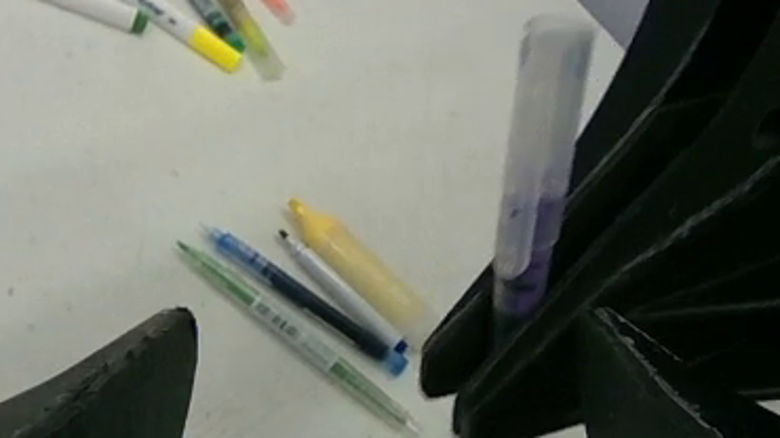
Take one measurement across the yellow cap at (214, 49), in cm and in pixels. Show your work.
True span ≈ 3.2 cm
Edge pixels: (191, 33), (238, 66)
Apparent span = √((238 - 191)² + (66 - 33)²) = 57 px
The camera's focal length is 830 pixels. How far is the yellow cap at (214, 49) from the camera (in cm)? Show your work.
Depth = focal length × true span / apparent span = 830 × 3.2 / 57 = 46.6 cm
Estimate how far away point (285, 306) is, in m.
0.405
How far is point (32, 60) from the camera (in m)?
0.412
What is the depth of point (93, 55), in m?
0.434
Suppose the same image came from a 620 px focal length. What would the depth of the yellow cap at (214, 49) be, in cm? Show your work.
Depth = focal length × true span / apparent span = 620 × 3.2 / 57 = 34.8 cm
